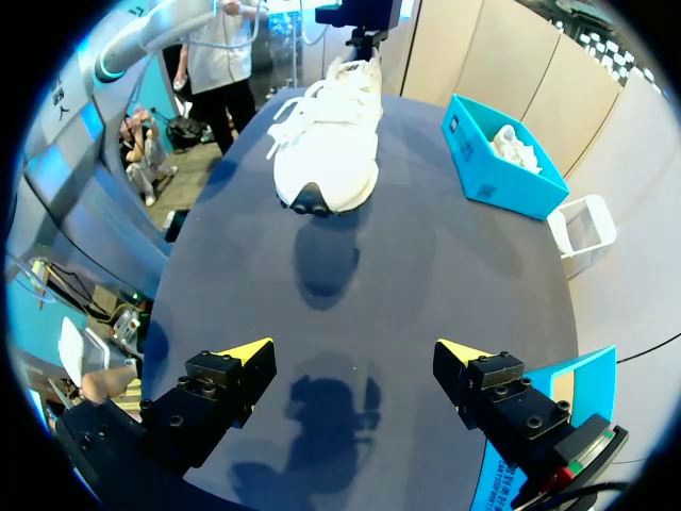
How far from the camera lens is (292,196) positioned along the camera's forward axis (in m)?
0.166

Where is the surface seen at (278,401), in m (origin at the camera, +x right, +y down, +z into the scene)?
(-0.114, 0.206, 0.269)

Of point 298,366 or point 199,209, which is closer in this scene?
point 298,366

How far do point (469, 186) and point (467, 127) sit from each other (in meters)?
0.175

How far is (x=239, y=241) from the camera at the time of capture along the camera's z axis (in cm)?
38.1

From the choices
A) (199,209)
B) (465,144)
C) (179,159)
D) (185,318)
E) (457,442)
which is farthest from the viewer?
(179,159)

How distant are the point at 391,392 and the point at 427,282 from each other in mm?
193

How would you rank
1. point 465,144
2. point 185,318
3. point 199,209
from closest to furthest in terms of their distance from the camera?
point 185,318 < point 199,209 < point 465,144

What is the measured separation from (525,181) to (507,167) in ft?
0.242

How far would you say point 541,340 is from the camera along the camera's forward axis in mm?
337

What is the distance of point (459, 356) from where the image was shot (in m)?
0.084

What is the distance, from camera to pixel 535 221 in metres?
0.490

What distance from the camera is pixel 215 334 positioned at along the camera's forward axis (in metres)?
0.301

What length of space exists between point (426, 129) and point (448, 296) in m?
0.563

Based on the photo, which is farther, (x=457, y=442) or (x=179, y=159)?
(x=179, y=159)

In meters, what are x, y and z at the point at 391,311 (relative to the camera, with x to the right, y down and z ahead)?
(0.056, 0.079, 0.348)

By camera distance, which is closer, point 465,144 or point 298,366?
point 298,366

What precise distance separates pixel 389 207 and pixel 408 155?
20.2 cm

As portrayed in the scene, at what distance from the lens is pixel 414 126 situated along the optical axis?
622mm

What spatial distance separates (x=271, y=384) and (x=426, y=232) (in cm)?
38.4

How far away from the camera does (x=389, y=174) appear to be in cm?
49.2

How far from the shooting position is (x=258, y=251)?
1.231 ft

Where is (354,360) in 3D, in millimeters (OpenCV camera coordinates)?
(-1, 146, 310)
